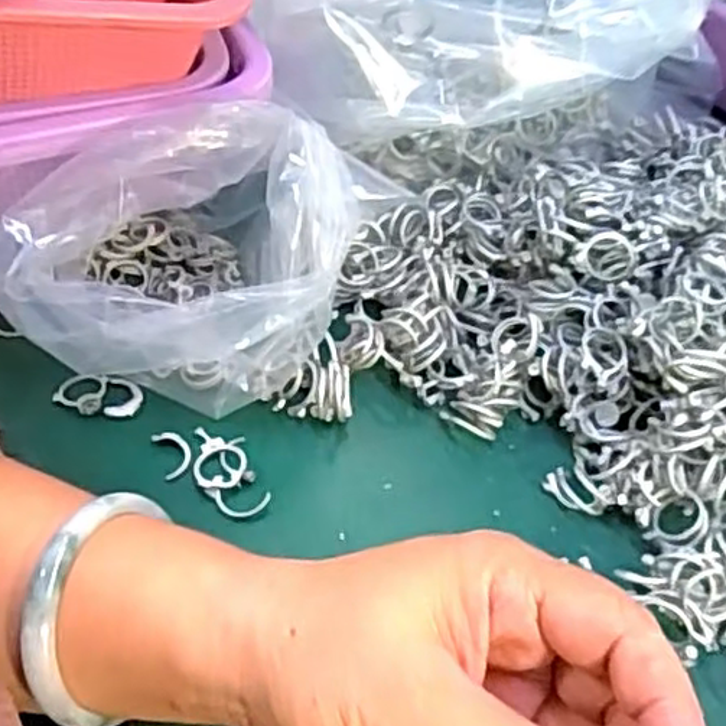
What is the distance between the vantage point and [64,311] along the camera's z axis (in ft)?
1.238

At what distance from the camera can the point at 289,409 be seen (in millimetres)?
410

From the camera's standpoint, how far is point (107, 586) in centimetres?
24.8

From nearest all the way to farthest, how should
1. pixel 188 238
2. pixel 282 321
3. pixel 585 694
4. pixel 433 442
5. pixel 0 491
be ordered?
pixel 585 694
pixel 0 491
pixel 282 321
pixel 433 442
pixel 188 238

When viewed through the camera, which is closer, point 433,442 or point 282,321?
point 282,321

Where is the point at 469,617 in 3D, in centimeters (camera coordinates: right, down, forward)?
(2.6, 6.2, 22.1)

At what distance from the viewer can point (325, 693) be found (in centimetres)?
21.1

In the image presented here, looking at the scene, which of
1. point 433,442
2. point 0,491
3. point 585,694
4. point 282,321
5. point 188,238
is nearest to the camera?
point 585,694

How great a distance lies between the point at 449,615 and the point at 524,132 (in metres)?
0.374

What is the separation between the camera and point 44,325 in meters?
0.378

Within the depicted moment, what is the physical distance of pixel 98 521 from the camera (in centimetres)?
26.5

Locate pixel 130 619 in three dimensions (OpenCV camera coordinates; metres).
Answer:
(-0.063, 0.069, 0.243)

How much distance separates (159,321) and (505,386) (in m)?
0.154

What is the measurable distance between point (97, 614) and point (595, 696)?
0.133 meters

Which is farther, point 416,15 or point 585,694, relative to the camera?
point 416,15

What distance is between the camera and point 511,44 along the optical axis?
1.390 feet

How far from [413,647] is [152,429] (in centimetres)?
21.8

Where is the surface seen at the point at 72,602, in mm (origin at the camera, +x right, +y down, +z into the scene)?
(-80, 66, 249)

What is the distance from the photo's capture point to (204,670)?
23.4 centimetres

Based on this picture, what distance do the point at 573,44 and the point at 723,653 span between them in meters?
0.278

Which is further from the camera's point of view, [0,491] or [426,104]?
[426,104]

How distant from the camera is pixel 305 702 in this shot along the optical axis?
0.212 m

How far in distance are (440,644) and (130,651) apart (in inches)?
3.39
